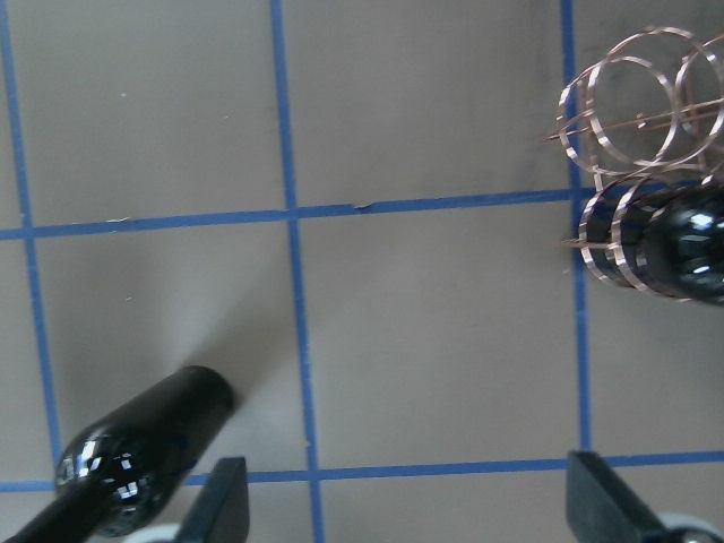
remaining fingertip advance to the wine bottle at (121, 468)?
13.2 centimetres
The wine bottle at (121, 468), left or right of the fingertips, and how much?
15.1 centimetres to the left
